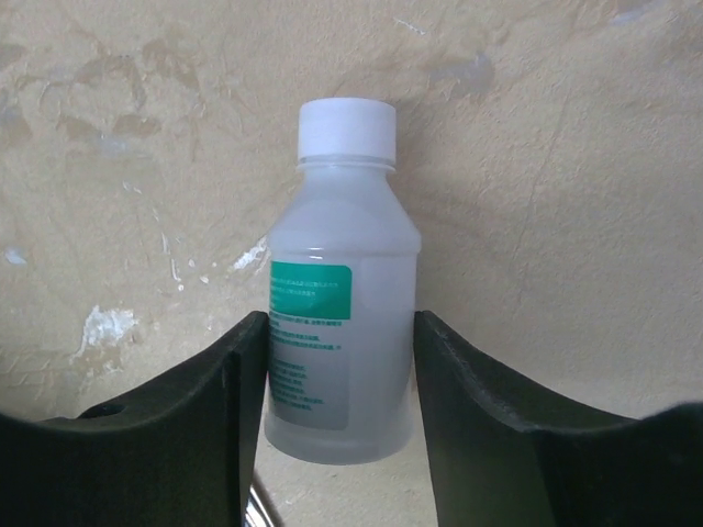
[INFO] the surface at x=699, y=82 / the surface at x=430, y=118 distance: 0.084 m.
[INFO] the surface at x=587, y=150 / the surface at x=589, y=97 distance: 0.017 m.
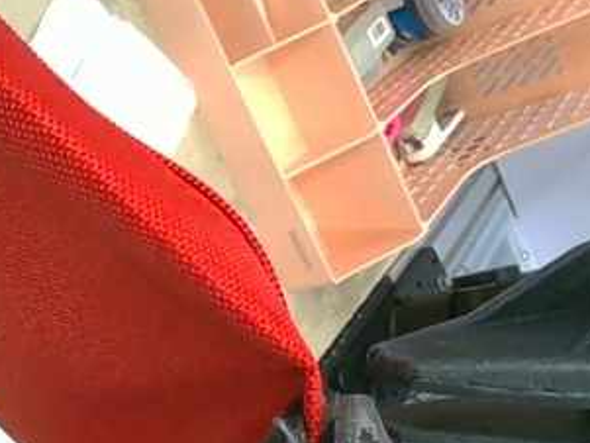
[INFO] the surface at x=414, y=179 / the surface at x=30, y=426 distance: 0.599 m.
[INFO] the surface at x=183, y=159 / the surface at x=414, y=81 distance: 0.235 m.
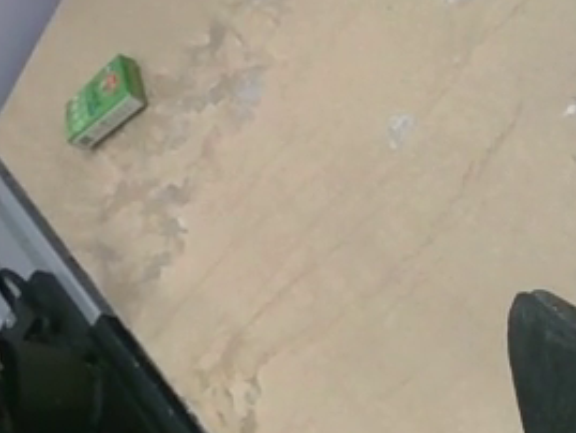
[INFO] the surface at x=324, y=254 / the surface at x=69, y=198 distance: 0.224 m.
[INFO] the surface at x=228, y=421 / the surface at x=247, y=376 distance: 0.024 m.
